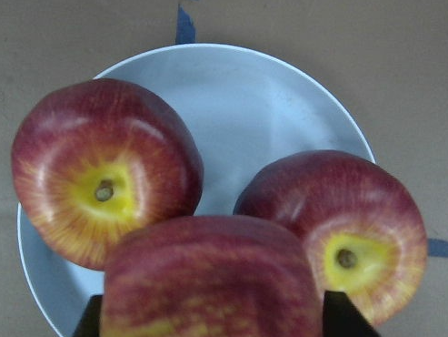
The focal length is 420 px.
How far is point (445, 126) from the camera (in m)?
0.223
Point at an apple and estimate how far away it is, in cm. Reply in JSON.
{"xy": [107, 165], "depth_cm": 15.3}
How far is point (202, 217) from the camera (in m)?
0.132
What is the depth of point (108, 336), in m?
0.118
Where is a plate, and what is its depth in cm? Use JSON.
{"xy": [251, 110], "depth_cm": 21.9}
